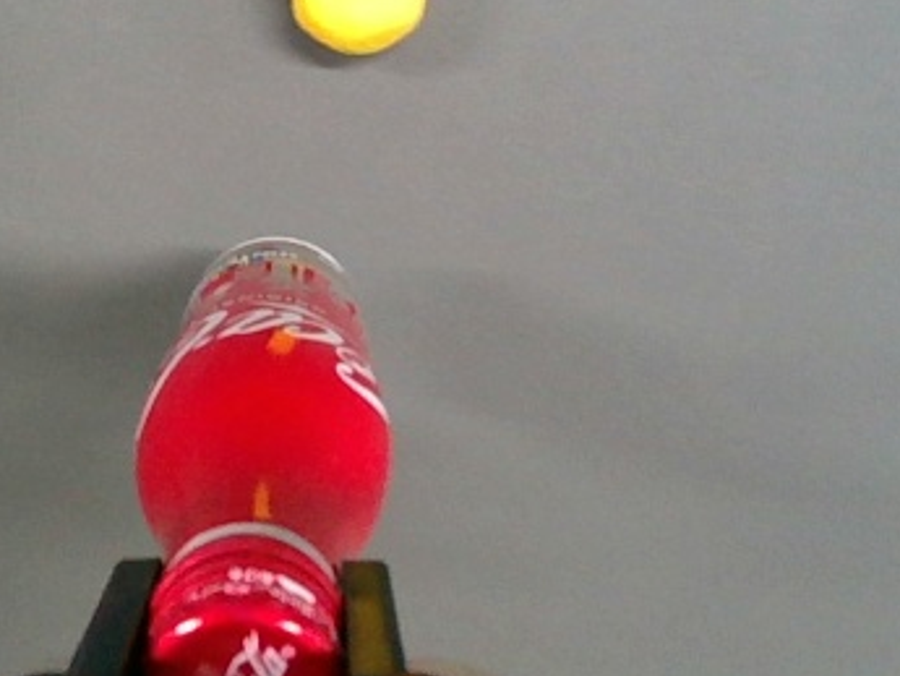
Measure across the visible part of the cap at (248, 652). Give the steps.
Real size ≈ 2.4 cm
Edges: (147, 652), (340, 652)
Size in the image = 340 − 147 = 193 px
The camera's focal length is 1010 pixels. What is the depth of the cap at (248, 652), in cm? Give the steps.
Distance from the camera = focal length × real size / size in the image = 1010 × 2.4 / 193 = 12.6 cm
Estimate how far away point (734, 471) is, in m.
0.420
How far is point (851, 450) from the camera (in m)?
0.419
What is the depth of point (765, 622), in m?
0.442
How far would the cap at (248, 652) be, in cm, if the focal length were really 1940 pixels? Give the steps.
Distance from the camera = focal length × real size / size in the image = 1940 × 2.4 / 193 = 24.1 cm
